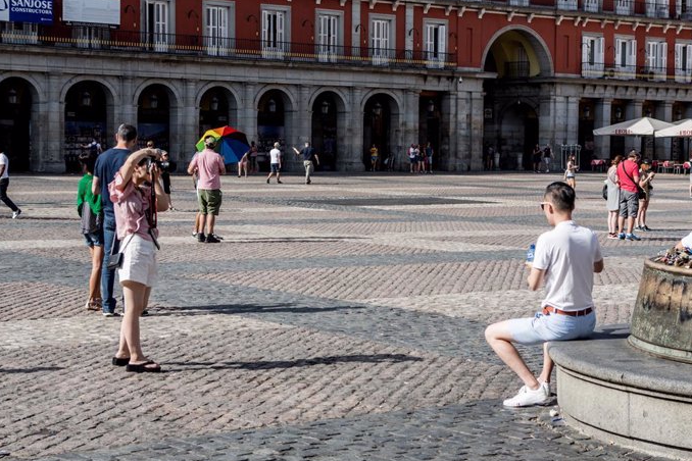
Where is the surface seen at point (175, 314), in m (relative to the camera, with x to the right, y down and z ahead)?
(-1.59, 0.78, 11.17)

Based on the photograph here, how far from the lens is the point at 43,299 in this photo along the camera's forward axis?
12.0 metres

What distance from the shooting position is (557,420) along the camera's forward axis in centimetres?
716

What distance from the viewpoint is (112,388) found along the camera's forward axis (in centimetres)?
801

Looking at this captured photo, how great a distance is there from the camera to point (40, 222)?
72.6 feet

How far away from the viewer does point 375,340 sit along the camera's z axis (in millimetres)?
9905

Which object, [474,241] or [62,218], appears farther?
[62,218]

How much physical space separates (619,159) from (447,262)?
683 centimetres

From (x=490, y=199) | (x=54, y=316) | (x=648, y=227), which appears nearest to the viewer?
(x=54, y=316)

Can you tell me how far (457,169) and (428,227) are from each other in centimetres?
3722

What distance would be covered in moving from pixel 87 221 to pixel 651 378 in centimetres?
704

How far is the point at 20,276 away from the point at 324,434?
7.92 metres

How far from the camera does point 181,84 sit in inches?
1974

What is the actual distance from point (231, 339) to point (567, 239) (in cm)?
349

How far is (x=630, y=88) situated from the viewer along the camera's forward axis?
2553 inches

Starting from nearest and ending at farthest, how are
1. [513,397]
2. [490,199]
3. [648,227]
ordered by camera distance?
[513,397]
[648,227]
[490,199]

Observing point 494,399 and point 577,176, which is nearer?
point 494,399

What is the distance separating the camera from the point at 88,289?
1288 centimetres

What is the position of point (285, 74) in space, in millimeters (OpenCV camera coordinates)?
(-2681, -6871, 53010)

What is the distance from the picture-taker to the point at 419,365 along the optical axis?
29.0 feet

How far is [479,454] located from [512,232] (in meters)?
15.2

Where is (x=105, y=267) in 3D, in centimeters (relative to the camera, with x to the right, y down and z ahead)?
(-223, 35, 1113)
